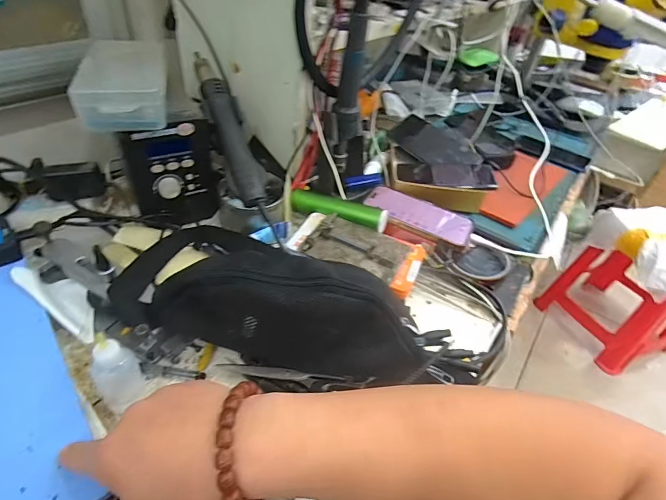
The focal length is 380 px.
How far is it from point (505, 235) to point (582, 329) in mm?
1168

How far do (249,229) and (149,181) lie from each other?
14.3 cm

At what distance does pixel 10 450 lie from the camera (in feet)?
1.713

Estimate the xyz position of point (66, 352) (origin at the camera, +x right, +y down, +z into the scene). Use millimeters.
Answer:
(-274, 105, 381)

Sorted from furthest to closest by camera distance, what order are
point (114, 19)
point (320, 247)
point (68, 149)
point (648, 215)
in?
1. point (648, 215)
2. point (68, 149)
3. point (114, 19)
4. point (320, 247)

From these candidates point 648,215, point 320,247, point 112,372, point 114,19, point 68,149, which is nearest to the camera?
point 112,372

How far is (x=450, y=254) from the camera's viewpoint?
0.555m

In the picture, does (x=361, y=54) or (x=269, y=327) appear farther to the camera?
(x=361, y=54)

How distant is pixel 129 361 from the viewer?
0.328 m

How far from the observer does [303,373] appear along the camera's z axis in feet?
1.275

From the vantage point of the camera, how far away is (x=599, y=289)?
1764 millimetres

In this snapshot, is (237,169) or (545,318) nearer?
(237,169)

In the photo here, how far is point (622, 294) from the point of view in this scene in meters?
1.673

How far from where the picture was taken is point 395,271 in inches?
19.05

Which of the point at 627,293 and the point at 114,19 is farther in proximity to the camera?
the point at 627,293

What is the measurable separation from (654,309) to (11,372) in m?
1.715

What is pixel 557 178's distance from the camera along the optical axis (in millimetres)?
771

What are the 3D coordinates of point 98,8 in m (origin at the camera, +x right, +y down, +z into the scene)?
(-0.339, -0.348, 0.537)

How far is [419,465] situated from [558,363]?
1.473 meters

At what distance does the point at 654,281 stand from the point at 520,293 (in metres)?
0.975

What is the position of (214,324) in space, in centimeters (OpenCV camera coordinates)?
(-11.6, 7.2, 36.7)

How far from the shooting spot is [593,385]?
4.679ft
